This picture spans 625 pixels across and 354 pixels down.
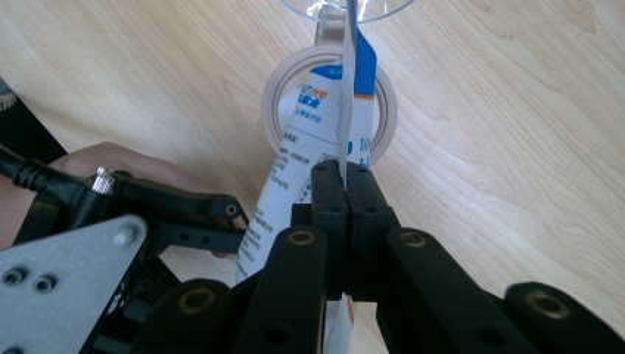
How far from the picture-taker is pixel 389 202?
27.8 centimetres

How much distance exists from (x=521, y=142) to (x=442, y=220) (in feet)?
0.329

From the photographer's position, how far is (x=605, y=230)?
0.941 ft

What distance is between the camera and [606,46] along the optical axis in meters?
0.291

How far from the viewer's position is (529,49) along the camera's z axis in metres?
0.287

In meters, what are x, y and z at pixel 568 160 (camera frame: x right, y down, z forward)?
(0.231, -0.015, 0.287)

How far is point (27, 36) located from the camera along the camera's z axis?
26.8cm

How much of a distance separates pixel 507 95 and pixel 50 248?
331mm

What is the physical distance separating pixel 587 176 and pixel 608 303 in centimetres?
11.5

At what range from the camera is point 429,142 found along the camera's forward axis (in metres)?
0.281

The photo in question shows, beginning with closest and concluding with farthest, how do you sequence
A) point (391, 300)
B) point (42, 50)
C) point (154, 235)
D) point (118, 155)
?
1. point (391, 300)
2. point (154, 235)
3. point (118, 155)
4. point (42, 50)

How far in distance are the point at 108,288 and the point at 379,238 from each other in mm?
92

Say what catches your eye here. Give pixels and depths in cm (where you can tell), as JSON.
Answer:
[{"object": "clear vessel", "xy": [325, 2]}, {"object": "tape roll", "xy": [276, 95], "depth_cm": 18.4}]

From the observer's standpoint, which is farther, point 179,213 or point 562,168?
point 562,168

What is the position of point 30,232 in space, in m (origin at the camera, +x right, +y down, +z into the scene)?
(-0.093, 0.018, 0.105)

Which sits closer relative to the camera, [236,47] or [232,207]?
[232,207]

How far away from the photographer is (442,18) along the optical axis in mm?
284

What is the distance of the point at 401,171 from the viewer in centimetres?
27.9
